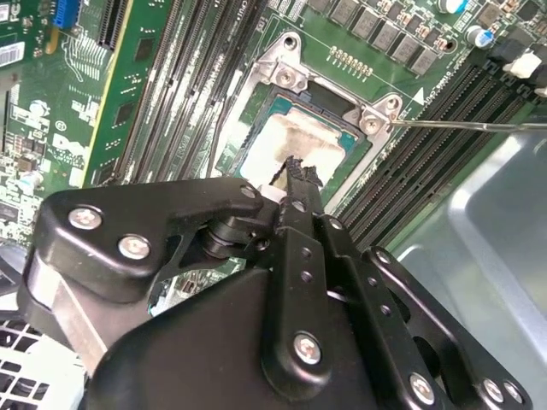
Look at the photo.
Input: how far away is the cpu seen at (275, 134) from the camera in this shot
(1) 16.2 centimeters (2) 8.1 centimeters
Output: (1)
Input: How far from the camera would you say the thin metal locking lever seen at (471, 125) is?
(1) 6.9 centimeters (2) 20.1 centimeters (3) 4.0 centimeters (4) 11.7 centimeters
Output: (4)
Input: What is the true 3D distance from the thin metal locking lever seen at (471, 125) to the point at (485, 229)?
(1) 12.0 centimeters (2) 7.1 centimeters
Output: (2)
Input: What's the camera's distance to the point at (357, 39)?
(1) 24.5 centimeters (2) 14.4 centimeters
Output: (2)
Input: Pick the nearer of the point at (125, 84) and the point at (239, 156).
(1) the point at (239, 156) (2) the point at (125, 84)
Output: (2)
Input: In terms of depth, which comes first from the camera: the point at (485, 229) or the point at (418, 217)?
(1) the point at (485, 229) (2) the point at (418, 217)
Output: (1)
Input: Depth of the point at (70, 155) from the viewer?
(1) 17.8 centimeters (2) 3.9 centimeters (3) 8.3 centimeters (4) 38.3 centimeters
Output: (1)
